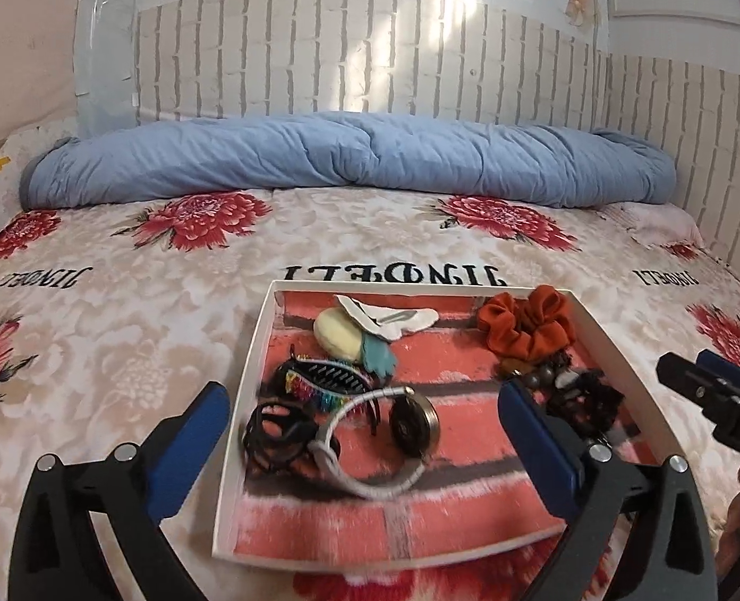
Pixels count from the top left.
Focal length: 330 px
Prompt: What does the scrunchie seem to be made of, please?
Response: It seems to be made of soft, gathered fabric.

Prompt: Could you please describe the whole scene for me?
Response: A shallow, white-edged tray with a red brick pattern inside rests on a floral bedspread, holding a watch, an orange scrunchie and several other small accessories. A rolled blue quilt lies across the far side of the bed, in front of a pale patterned wall. Black and blue gripper jaws reach in from the bottom of the view.

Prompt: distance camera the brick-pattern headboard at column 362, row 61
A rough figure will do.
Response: around 33 in

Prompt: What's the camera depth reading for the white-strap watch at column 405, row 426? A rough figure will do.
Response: around 8 in

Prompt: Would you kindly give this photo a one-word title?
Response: Accessories

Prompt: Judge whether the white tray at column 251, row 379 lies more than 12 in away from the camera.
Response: no

